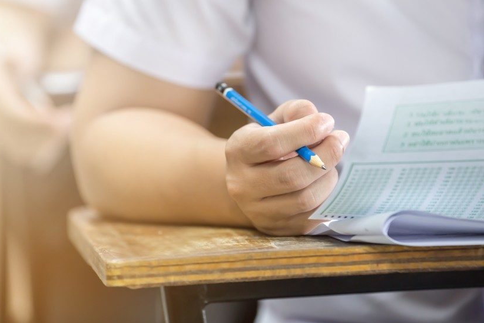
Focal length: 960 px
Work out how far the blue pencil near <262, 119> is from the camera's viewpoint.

74.3 centimetres

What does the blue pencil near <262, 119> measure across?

0.8 centimetres

